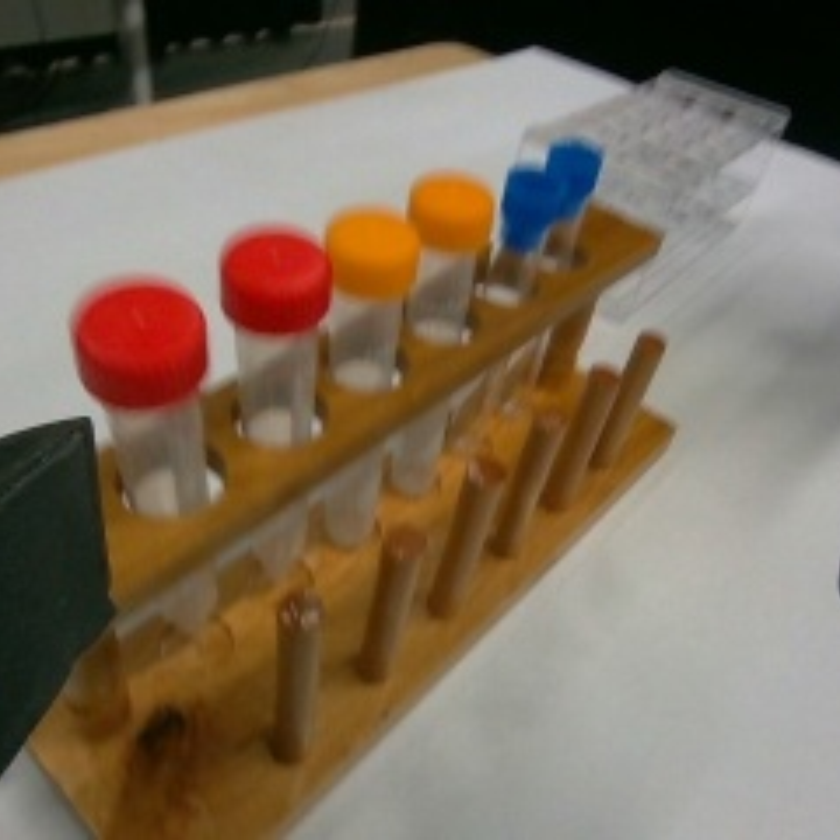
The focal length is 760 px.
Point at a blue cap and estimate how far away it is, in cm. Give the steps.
Location: (533, 194)
Edges: (517, 245), (543, 169)
Span in pixels = √((543 − 517)² + (245 − 169)²) = 80 px
True span ≈ 2.1 cm
Distance = focal length × true span / span in pixels = 760 × 2.1 / 80 = 19.9 cm
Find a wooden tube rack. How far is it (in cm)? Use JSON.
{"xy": [162, 764], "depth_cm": 18.2}
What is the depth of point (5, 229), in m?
0.379
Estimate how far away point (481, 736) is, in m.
0.214
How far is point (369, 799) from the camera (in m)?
0.198
